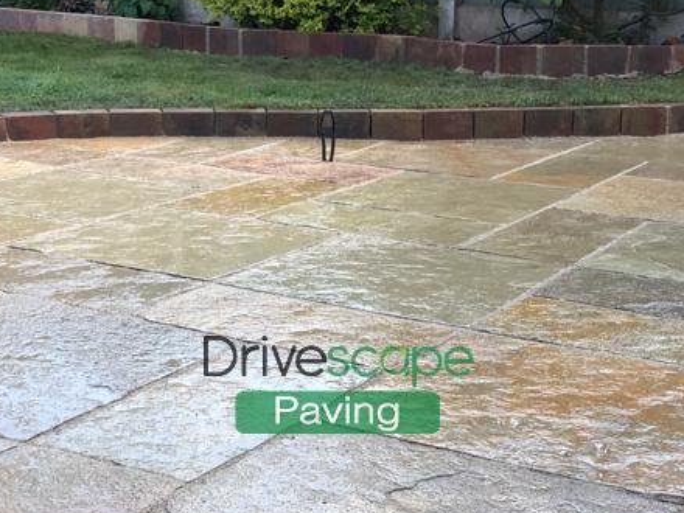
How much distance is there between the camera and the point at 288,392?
2.80 metres

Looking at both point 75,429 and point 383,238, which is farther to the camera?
point 383,238

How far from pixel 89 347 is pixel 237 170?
2.36m

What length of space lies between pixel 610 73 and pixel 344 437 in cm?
537

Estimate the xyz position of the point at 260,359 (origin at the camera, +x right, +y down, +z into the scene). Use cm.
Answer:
(-19, 24, 300)

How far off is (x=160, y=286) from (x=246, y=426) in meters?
1.06

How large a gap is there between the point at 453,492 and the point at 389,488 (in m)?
0.12

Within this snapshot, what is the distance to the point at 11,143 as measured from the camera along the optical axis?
19.1 ft

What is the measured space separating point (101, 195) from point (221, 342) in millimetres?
1838

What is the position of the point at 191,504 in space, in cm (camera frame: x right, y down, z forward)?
(-26, 43, 224)

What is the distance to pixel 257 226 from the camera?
4334mm

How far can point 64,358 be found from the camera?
298 cm

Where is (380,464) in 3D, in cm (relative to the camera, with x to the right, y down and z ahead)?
(7, 39, 244)

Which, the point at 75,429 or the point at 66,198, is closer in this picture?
the point at 75,429

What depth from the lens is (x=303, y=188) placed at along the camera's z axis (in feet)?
16.4

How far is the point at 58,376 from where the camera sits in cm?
286

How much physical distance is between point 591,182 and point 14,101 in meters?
2.80

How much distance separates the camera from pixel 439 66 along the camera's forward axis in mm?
7881

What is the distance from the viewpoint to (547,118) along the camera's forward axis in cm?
632

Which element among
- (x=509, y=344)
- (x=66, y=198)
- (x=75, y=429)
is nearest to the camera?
(x=75, y=429)

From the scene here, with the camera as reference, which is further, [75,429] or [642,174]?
[642,174]

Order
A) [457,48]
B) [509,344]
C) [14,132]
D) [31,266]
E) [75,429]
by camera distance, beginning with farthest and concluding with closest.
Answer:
1. [457,48]
2. [14,132]
3. [31,266]
4. [509,344]
5. [75,429]

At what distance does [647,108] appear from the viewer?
6352 millimetres
